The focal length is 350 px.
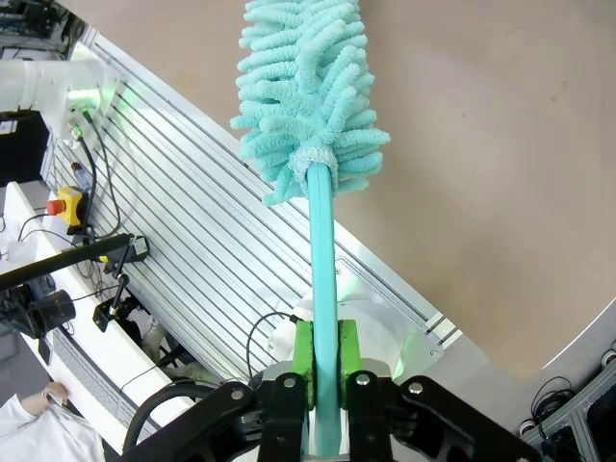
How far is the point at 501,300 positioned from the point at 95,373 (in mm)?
867

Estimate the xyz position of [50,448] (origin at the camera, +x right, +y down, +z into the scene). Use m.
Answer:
(-0.803, 0.675, 0.787)

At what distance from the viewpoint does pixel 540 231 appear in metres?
0.296

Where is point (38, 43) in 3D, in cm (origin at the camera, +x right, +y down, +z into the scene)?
(-102.4, -77.7, 94.4)

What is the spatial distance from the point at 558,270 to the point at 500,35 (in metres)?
0.246

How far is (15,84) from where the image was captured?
41.4 cm

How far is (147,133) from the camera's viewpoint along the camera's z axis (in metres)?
0.624

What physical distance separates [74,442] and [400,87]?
1268 millimetres

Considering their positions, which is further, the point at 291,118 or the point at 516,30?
the point at 516,30

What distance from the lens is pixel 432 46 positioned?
0.297 m

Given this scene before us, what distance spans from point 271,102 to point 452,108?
0.235 metres

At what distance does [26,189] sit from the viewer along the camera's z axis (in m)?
0.758

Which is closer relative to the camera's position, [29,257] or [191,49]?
[191,49]

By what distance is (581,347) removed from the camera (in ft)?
2.962

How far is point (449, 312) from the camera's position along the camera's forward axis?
36.1 centimetres

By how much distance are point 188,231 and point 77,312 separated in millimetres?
369

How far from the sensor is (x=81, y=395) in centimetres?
82.6

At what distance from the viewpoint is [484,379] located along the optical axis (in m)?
1.085

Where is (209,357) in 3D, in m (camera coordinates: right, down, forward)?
(-0.188, 0.250, 0.709)

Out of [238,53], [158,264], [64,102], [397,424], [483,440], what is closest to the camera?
[483,440]

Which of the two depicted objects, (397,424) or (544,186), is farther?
(544,186)

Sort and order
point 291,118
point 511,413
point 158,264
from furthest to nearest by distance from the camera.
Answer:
point 511,413, point 158,264, point 291,118

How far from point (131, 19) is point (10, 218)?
66.3cm
